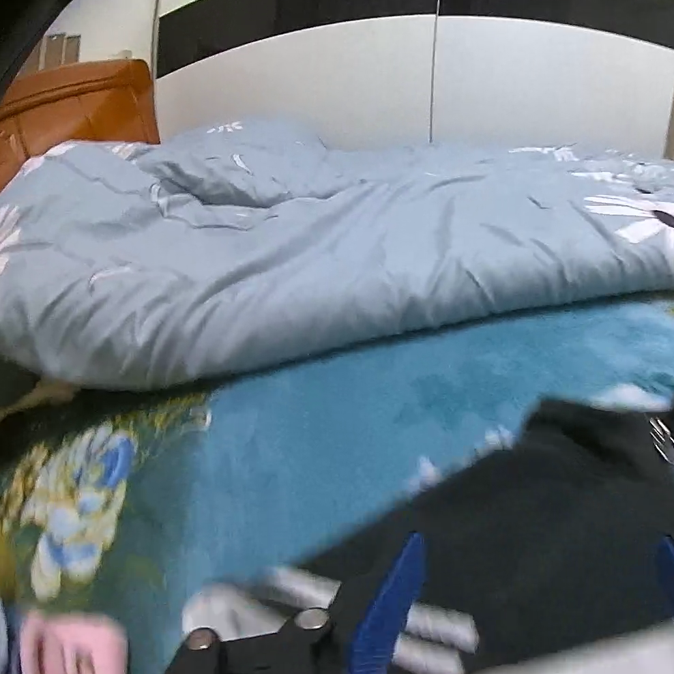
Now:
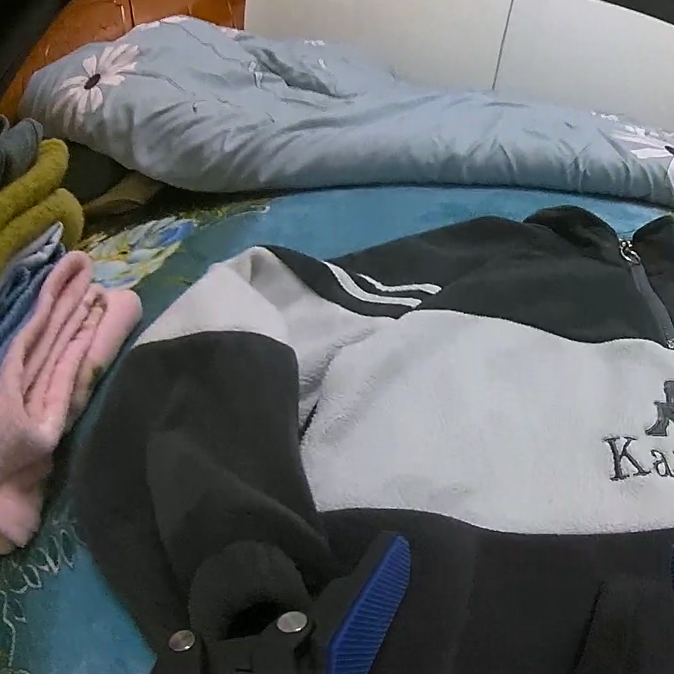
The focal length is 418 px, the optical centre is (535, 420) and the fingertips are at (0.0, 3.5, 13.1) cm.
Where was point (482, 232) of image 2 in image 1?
[493, 478]
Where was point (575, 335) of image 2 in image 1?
[634, 626]
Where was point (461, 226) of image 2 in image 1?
[465, 474]
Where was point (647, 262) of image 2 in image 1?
out of view
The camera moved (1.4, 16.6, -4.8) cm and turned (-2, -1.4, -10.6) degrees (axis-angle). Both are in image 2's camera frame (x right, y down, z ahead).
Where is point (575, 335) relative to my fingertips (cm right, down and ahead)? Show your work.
Match in image 1: (634, 626)
Lens distortion: too large to triangulate
Depth by eye ≈ 24.0 cm
Right of the camera = (x − centre x) × depth / focal length = (575 − 535) × 24.0 / 418 = 2.3 cm
Down from the camera = (y − centre y) × depth / focal length = (335 − 420) × 24.0 / 418 = -4.9 cm
Offset = (right, down, depth) − fingertips = (2.3, -4.9, 24.0) − (0.0, 3.5, 13.1) = (2.3, -8.4, 10.9) cm
Between the fingers? no
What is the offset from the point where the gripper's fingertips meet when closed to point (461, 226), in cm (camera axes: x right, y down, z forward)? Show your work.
Match in image 1: (465, 474)
Lens distortion: too large to triangulate
Depth by eye ≈ 29.6 cm
Right of the camera ≈ -5.8 cm
Down from the camera ≈ -15.1 cm
Offset = (right, down, depth) − fingertips = (-5.8, -15.1, 29.6) − (0.0, 3.5, 13.1) = (-5.8, -18.6, 16.5) cm
Between the fingers? no
